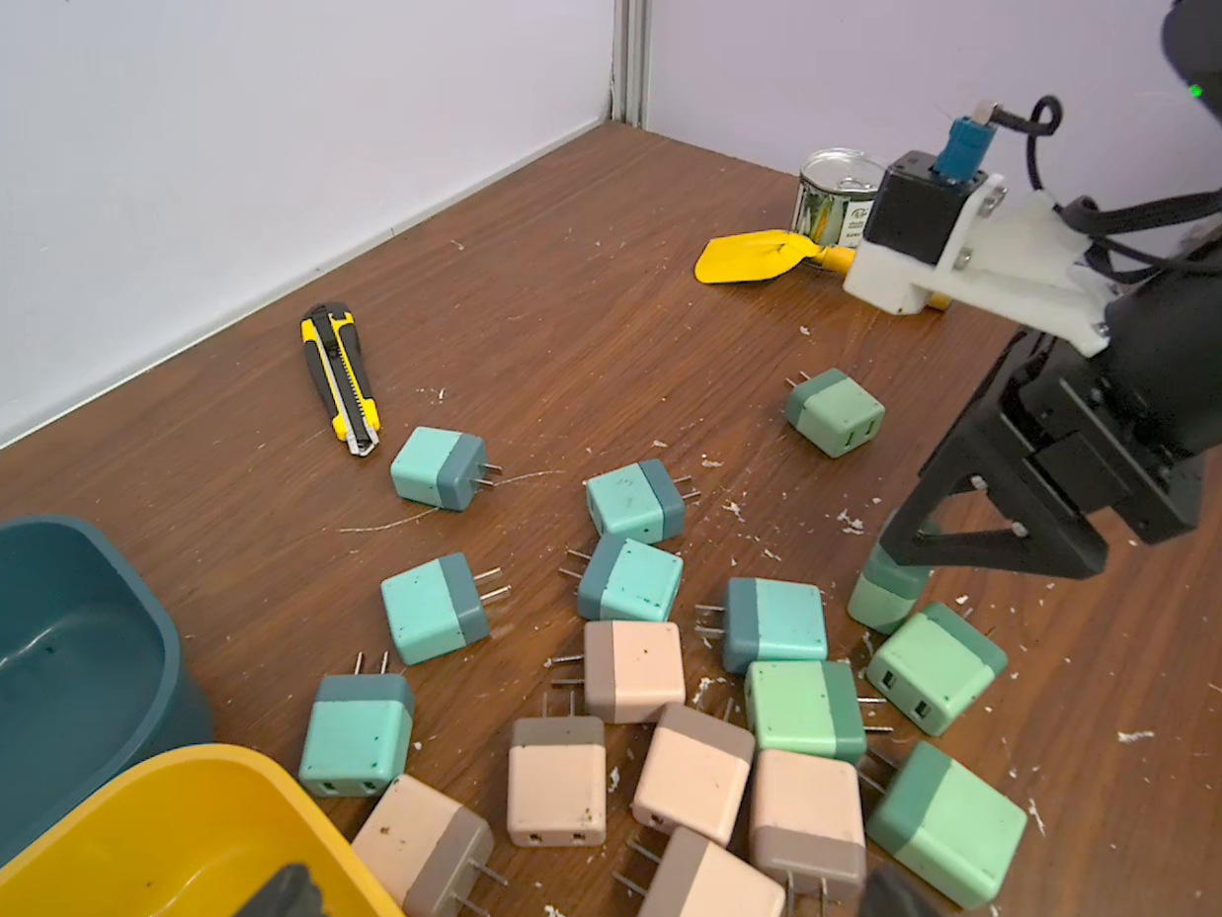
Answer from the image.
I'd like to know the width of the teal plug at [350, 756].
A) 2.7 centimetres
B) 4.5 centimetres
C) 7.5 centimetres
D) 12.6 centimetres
B

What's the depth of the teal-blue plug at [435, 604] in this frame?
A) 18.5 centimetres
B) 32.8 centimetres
B

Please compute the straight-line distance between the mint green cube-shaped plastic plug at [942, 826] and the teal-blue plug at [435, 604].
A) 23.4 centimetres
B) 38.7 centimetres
A

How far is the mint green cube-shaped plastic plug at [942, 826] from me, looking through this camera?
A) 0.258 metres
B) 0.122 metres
A

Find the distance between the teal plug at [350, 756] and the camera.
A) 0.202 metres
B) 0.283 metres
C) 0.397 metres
B

